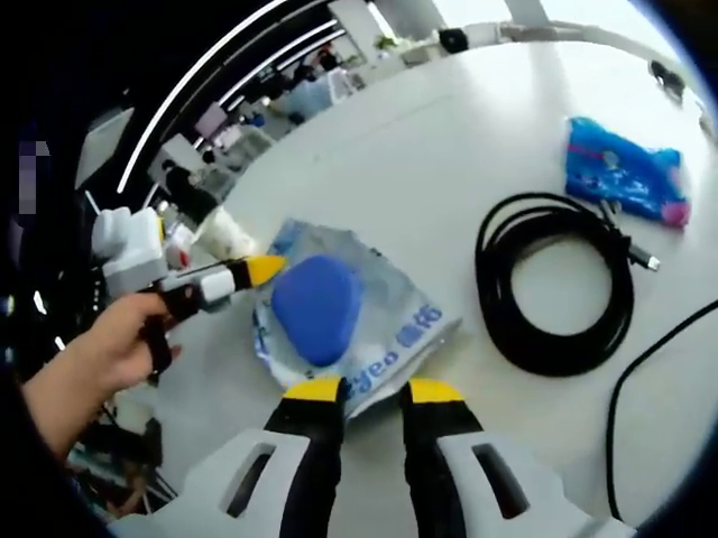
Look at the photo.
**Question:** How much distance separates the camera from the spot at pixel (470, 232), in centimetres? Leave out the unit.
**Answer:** 15.7

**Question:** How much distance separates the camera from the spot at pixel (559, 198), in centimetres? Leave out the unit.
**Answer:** 11.4

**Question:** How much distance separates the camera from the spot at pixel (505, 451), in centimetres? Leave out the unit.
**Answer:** 4.6

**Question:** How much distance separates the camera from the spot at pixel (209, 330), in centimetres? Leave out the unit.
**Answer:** 27.4

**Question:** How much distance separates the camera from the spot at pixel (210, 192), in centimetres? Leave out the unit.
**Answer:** 233.8

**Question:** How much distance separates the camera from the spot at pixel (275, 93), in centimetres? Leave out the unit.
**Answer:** 224.7

